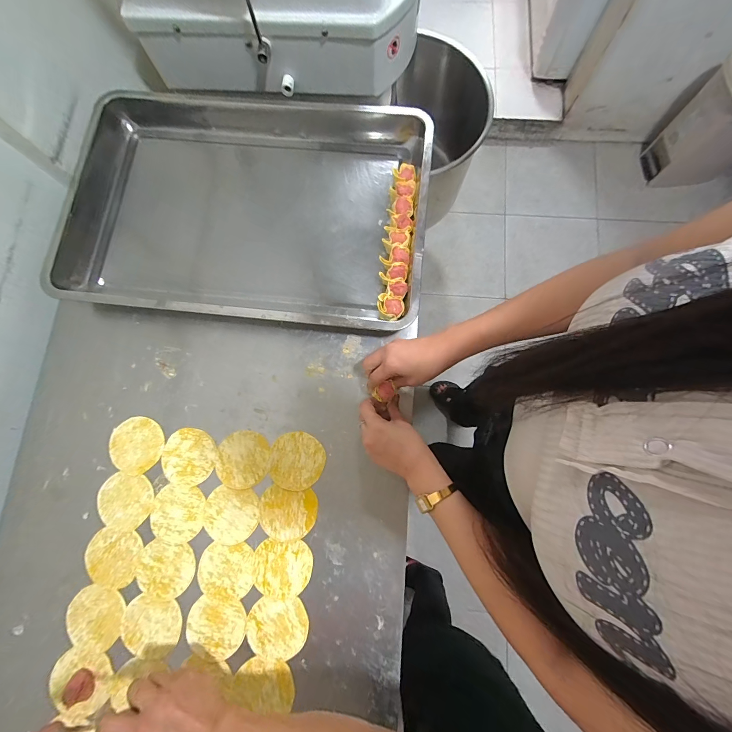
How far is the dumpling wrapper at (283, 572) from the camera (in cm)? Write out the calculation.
Edges: (286, 541), (286, 598)
Actual size ≈ 8.1 cm
Size in pixels = 598 − 541 = 57 px
Focal length ≈ 320 px
Distance from the camera = focal length × actual size ÷ size in pixels = 320 × 8.1 ÷ 57 = 45.5 cm
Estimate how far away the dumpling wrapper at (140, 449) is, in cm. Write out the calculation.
Edges: (136, 416), (136, 475)
Actual size ≈ 9.1 cm
Size in pixels = 475 − 416 = 59 px
Distance from the camera = focal length × actual size ÷ size in pixels = 320 × 9.1 ÷ 59 = 49.4 cm
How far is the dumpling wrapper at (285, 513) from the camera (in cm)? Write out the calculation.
Edges: (259, 513), (317, 512)
Actual size ≈ 8.5 cm
Size in pixels = √((317 − 259)² + (513 − 512)²) = 58 px
Distance from the camera = focal length × actual size ÷ size in pixels = 320 × 8.5 ÷ 58 = 46.9 cm
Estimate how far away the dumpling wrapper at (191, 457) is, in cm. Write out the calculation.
Edges: (188, 428), (188, 486)
Actual size ≈ 8.8 cm
Size in pixels = 486 − 428 = 58 px
Distance from the camera = focal length × actual size ÷ size in pixels = 320 × 8.8 ÷ 58 = 48.6 cm
